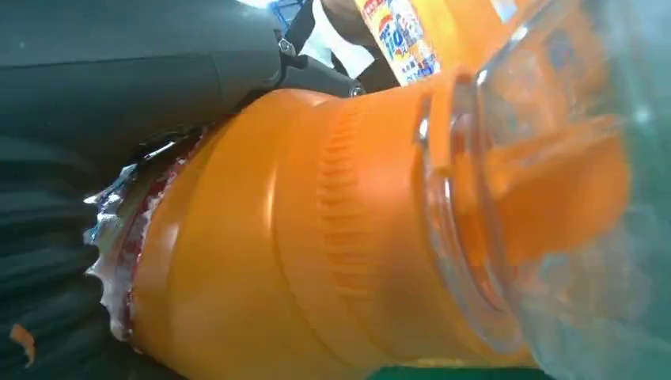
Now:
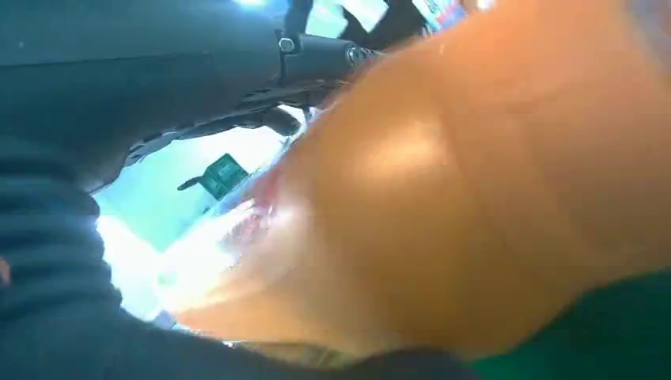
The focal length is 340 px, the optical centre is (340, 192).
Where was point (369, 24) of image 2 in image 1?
[353, 74]
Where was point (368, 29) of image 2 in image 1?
[352, 76]
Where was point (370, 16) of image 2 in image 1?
[355, 66]
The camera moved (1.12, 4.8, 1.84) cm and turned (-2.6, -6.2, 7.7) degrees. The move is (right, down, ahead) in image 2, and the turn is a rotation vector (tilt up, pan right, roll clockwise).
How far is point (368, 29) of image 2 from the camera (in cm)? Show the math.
Match in image 1: (352, 76)
Lens distortion: small
Corrected for the turn = (352, 76) rotated by (2.6, 6.2, -7.7) degrees = (372, 55)
Disparity in y = 55 - 29 = 26 px
Pixels from centre = 55 - 192 = -137 px
Depth = (focal length * move down - pixels from centre * move ahead) / disparity = (340 * 4.8 - (-137) * 1.84) / 26 = (1632 - (-252.08)) / 26 = 1884.08 / 26 = 72.5 cm
